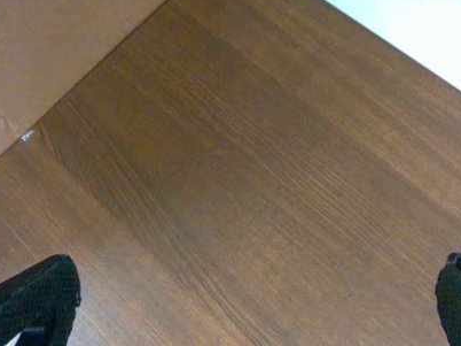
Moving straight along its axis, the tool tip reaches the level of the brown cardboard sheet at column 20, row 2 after 34.4 centimeters.
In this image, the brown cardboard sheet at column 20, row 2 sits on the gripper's left.
